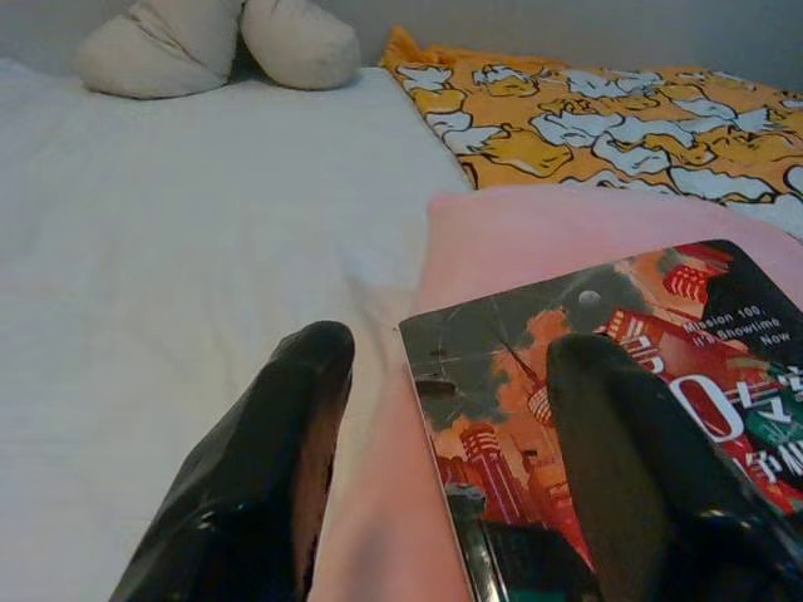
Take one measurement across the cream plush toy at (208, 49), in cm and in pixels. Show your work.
True size ≈ 45.9 cm
Edges: (79, 49), (358, 49)
Apparent size = 358 - 79 = 279 px
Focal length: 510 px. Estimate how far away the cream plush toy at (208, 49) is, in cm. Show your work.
Distance = focal length * true size / apparent size = 510 * 45.9 / 279 = 83.9 cm
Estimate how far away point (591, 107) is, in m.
0.884
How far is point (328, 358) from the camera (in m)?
0.089
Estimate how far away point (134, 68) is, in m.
0.832
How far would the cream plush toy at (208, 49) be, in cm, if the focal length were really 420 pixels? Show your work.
Distance = focal length * true size / apparent size = 420 * 45.9 / 279 = 69.1 cm
